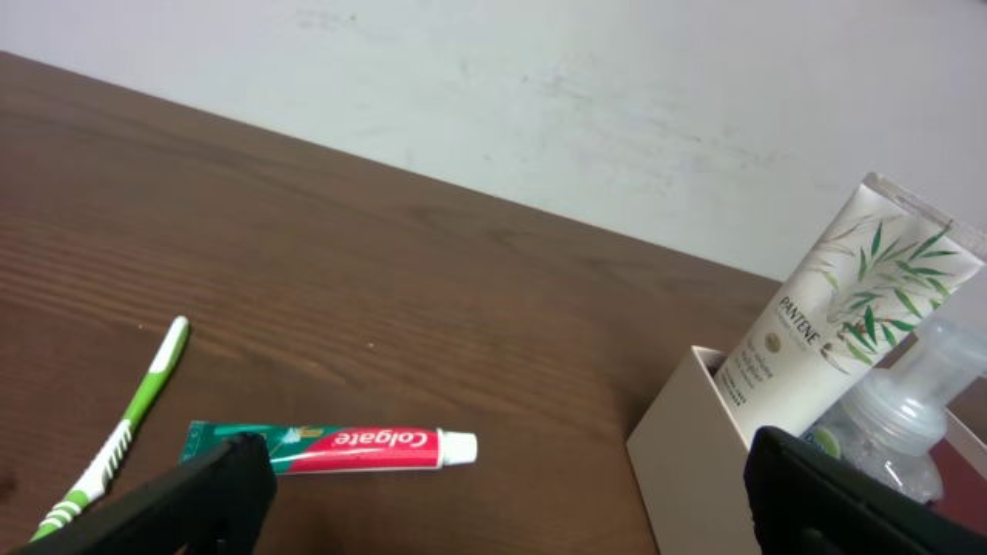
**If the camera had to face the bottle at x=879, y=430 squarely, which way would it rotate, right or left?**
Right

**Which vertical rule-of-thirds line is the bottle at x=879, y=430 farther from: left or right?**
Left

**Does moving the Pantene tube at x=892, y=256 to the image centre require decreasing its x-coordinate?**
Yes

